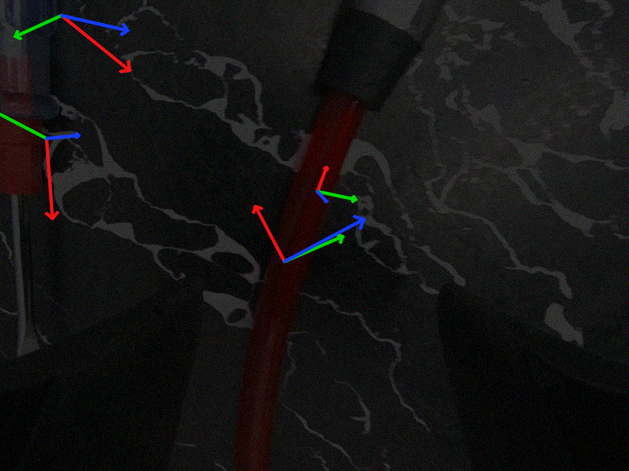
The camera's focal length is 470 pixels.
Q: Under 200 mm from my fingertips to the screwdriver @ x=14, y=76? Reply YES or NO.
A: YES
